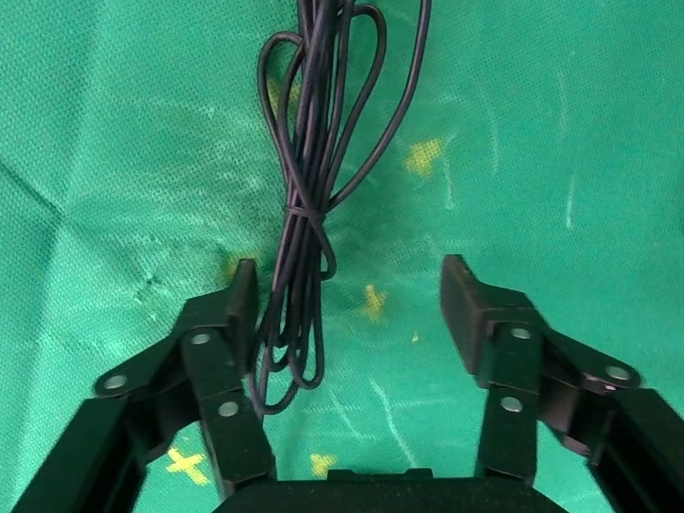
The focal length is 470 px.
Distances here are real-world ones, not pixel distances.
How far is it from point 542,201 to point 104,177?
14.3 centimetres

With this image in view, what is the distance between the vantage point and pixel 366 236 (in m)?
0.153

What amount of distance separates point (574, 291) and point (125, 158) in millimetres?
167

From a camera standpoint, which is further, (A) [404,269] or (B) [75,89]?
(A) [404,269]

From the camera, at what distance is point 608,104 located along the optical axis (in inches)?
6.40

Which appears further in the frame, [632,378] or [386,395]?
[386,395]

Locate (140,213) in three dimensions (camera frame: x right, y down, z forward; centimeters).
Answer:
(-5.8, -1.2, 13.1)

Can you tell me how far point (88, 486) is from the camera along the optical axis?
7.3cm

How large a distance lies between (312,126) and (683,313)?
187 millimetres

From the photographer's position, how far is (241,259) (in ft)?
0.463

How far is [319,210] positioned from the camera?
13.4 cm

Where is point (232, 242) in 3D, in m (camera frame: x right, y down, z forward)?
(-0.034, -0.004, 0.141)

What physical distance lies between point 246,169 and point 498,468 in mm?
99

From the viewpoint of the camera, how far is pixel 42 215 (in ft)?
0.408

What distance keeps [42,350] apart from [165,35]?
0.323 ft

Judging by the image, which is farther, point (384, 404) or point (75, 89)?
point (384, 404)

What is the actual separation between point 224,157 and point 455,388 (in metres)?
0.125

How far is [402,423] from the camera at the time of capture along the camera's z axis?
18.4cm

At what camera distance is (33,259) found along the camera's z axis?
127 millimetres

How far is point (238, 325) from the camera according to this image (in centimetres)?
11.6

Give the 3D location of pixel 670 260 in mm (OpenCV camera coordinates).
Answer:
(134, 2, 195)
